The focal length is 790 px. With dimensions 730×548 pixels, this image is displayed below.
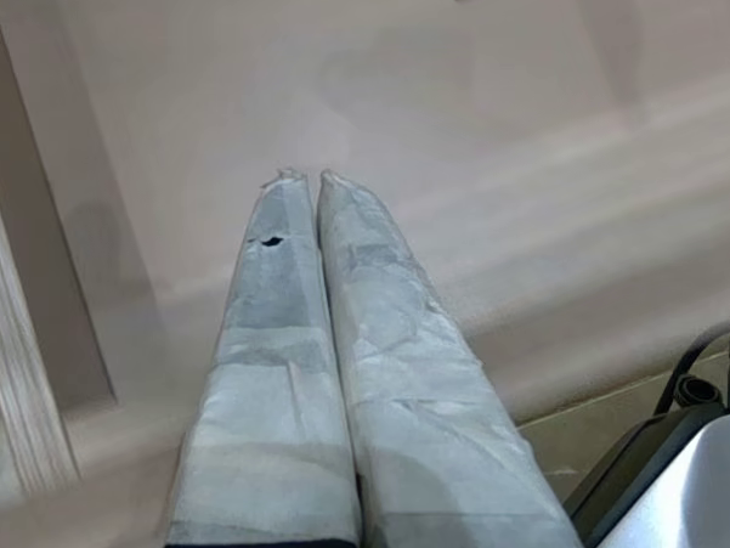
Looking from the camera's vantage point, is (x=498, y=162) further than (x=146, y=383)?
Yes

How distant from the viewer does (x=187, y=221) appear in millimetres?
371

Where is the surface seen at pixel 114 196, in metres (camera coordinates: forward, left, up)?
(0.368, 0.122, 0.037)

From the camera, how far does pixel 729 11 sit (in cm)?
43.1

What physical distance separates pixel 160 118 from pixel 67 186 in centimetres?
5.7

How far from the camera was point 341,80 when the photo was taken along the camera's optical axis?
0.400 m

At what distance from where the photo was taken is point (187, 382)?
354 mm

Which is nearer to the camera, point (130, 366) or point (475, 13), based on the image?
point (130, 366)

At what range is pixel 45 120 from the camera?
37.1 cm

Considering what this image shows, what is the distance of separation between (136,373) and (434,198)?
0.165 metres

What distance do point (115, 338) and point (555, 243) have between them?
21.5cm

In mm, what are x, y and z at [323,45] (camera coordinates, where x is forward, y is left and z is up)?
(403, 23, 117)

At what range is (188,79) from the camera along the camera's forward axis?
387mm

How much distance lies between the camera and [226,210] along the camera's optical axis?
1.232ft

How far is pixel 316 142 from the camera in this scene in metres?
0.391

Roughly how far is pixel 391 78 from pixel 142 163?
133 millimetres

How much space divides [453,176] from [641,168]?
94mm

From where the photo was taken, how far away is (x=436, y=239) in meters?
0.388

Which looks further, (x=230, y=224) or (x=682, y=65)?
(x=682, y=65)

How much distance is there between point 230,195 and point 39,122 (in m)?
0.103

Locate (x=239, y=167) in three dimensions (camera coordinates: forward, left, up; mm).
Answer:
(381, 63, 52)
